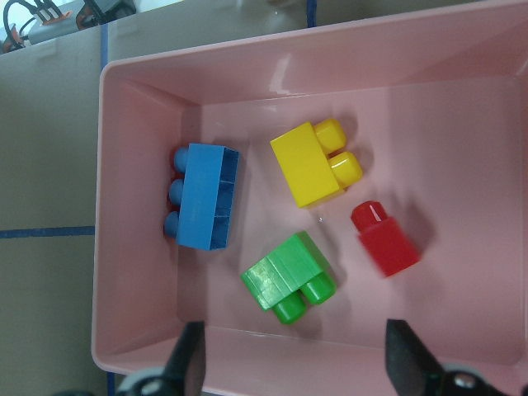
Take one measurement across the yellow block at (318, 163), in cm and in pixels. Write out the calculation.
Physical size ~ 6.4 cm
Endpoints: (301, 124), (333, 195)
Size in pixels = sqrt((333 - 301)**2 + (195 - 124)**2) = 78 px
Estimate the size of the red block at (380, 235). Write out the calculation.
Physical size ~ 5.9 cm
Endpoints: (359, 205), (404, 268)
Size in pixels = sqrt((404 - 359)**2 + (268 - 205)**2) = 77 px
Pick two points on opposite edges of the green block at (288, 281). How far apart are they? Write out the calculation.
Physical size ~ 6.7 cm
Endpoints: (259, 303), (323, 257)
Size in pixels = sqrt((323 - 259)**2 + (303 - 257)**2) = 79 px
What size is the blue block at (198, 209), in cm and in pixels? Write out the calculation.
Physical size ~ 9.4 cm
Endpoints: (193, 248), (208, 145)
Size in pixels = sqrt((208 - 193)**2 + (248 - 145)**2) = 104 px
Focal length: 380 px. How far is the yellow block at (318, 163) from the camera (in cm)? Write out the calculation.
Depth = focal length * physical size / size in pixels = 380 * 6.4 / 78 = 31.2 cm
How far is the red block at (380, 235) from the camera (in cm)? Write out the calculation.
Depth = focal length * physical size / size in pixels = 380 * 5.9 / 77 = 29.1 cm
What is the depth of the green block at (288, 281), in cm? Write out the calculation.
Depth = focal length * physical size / size in pixels = 380 * 6.7 / 79 = 32.2 cm
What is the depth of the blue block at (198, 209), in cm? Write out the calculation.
Depth = focal length * physical size / size in pixels = 380 * 9.4 / 104 = 34.3 cm
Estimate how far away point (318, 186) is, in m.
0.309
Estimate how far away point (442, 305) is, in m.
0.303
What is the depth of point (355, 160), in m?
0.314
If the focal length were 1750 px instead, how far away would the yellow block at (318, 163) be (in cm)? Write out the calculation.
Depth = focal length * physical size / size in pixels = 1750 * 6.4 / 78 = 143.6 cm
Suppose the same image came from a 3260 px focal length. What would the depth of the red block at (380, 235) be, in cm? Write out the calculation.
Depth = focal length * physical size / size in pixels = 3260 * 5.9 / 77 = 249.8 cm
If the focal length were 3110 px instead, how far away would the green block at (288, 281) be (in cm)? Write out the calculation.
Depth = focal length * physical size / size in pixels = 3110 * 6.7 / 79 = 263.8 cm
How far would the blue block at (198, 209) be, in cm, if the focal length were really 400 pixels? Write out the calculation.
Depth = focal length * physical size / size in pixels = 400 * 9.4 / 104 = 36.2 cm
